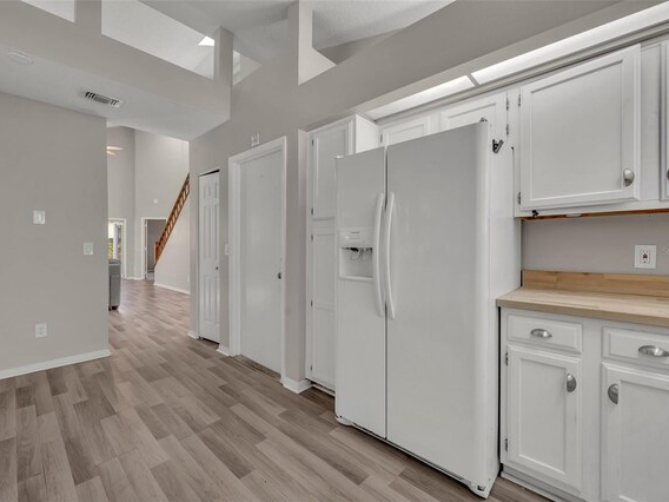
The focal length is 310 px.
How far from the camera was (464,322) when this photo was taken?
160 centimetres

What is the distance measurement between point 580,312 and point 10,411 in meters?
3.76

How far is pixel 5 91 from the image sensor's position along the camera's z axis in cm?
283

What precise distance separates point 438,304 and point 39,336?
3.85 metres

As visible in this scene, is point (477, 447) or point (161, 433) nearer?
point (477, 447)

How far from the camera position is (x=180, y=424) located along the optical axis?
7.16ft

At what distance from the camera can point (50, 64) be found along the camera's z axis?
2.38 metres

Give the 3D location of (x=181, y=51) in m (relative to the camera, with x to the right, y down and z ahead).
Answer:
(-2.38, -3.11, 4.82)

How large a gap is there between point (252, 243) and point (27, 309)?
7.45 feet

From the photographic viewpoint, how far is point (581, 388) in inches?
57.2

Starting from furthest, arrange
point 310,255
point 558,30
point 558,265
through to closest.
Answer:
1. point 310,255
2. point 558,265
3. point 558,30

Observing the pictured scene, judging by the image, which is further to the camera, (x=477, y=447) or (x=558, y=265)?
(x=558, y=265)

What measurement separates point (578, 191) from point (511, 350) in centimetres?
93

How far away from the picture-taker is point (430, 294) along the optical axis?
1.72 m

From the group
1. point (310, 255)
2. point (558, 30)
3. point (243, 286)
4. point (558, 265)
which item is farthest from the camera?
point (243, 286)

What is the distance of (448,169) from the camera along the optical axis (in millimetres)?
1655

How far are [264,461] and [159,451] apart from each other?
0.66 meters

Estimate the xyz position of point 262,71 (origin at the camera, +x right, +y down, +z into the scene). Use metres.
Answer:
(-0.73, -1.80, 3.12)

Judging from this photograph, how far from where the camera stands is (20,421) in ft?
7.16

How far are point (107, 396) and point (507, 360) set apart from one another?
299 centimetres

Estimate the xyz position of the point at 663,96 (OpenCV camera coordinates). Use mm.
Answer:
(1535, -723, 1498)

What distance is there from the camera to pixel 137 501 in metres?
1.52
